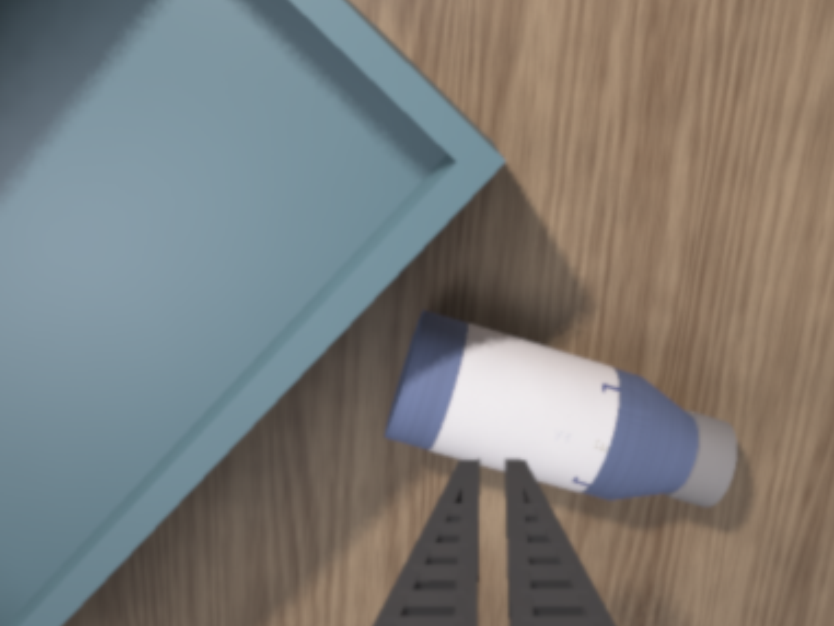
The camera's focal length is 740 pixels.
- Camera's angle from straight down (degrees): 17
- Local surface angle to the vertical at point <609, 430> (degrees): 66
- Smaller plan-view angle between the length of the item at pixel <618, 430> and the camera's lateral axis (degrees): 17
